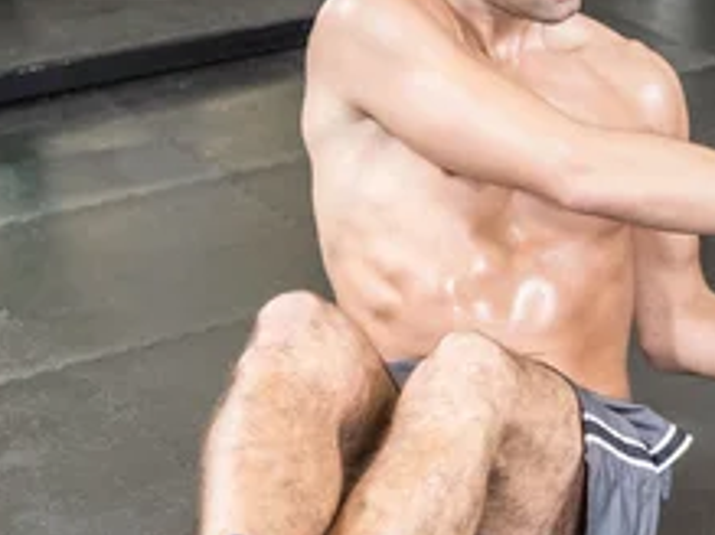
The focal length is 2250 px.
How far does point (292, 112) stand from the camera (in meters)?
4.37

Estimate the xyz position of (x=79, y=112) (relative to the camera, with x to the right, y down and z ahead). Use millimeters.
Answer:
(-521, -292, 4348)

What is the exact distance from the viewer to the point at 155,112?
4.35 meters

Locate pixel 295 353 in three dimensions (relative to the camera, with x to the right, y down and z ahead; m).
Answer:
(-0.06, 0.08, 2.14)

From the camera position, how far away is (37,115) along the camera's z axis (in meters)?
4.33

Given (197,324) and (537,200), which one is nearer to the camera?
(537,200)

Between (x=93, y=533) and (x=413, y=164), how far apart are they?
82 cm

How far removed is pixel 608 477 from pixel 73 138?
7.06 feet

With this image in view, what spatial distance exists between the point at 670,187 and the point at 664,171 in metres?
0.02

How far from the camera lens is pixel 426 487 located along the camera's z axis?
6.61 feet

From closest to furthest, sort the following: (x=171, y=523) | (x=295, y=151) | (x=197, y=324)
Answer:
1. (x=171, y=523)
2. (x=197, y=324)
3. (x=295, y=151)

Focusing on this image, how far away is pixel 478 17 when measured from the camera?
2.33 m

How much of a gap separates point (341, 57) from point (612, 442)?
1.55 feet

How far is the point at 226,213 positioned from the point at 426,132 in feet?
5.72

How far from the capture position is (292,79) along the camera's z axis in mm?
4526

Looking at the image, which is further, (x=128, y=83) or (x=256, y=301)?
(x=128, y=83)

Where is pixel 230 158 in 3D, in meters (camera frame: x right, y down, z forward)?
(-0.23, -0.20, 4.14)

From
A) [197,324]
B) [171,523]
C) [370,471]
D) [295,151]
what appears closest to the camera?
[370,471]

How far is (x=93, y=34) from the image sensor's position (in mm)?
4512

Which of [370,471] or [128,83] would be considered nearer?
[370,471]

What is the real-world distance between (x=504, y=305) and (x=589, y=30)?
31cm

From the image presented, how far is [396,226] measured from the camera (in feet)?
7.64

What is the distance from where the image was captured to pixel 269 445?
2.02m
